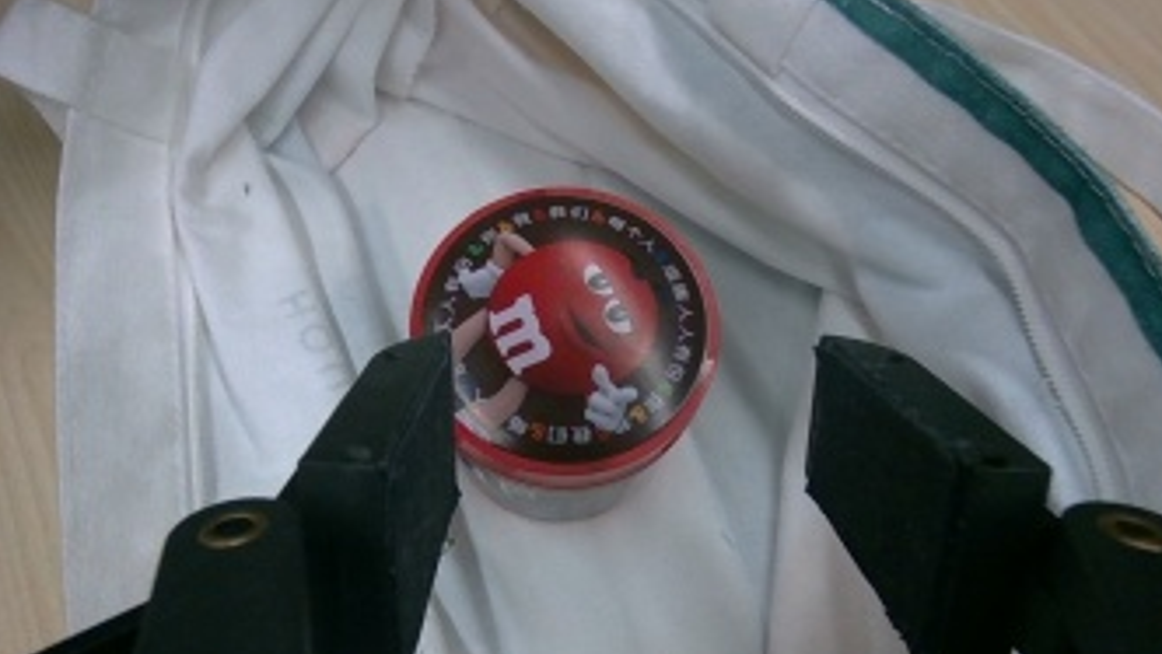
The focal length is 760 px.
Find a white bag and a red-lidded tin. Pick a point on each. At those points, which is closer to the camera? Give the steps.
White bag: pixel (320, 82), depth ≈ 24.5 cm
Red-lidded tin: pixel (561, 285), depth ≈ 15.8 cm
Comparison: 15.8 < 24.5
Answer: red-lidded tin
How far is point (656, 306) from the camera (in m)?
0.158
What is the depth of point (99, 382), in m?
0.192
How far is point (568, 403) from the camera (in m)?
0.150
